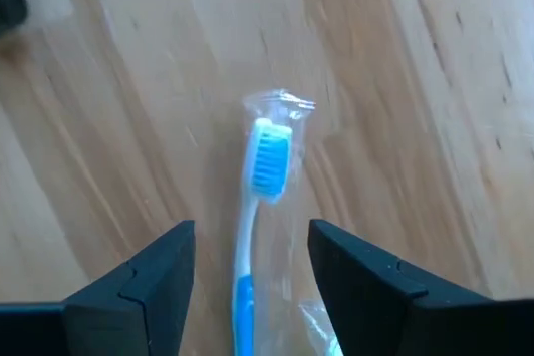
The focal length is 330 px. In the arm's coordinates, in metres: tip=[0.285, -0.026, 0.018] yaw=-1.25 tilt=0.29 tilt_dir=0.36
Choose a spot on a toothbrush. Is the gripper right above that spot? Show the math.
Toothbrush: pixel (265, 170)
Going straight down, the gripper lands at: (252, 214)
Error right in the image ≈ 0.005 m
Error up in the image ≈ 0.018 m
Image right, in the arm's axes = (cos(yaw), sin(yaw)) = (cos(-1.25), sin(-1.25)) = (0.315, -0.949)
Image up, in the arm's axes = (-sin(yaw), cos(yaw)) = (0.949, 0.315)
Move = error right * image right + error up * image up = 0.005 * (0.315, -0.949) + 0.018 * (0.949, 0.315) = (0.019, 0.001) m
New position = tip + move = (0.285, -0.026) + (0.019, 0.001) = (0.304, -0.025) m
Length of the move = sqrt(0.019^2 + 0.001^2) = 0.019 m
Lined up (within 0.02 m)? 0.019 < 0.02, so yes
